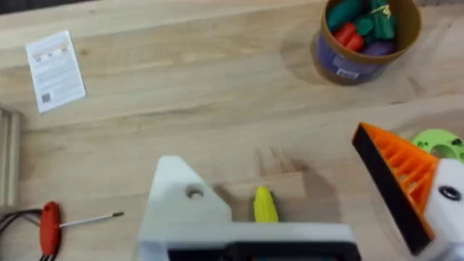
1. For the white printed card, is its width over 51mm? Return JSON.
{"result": true}
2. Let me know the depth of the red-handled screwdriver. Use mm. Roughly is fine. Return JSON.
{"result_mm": 420}
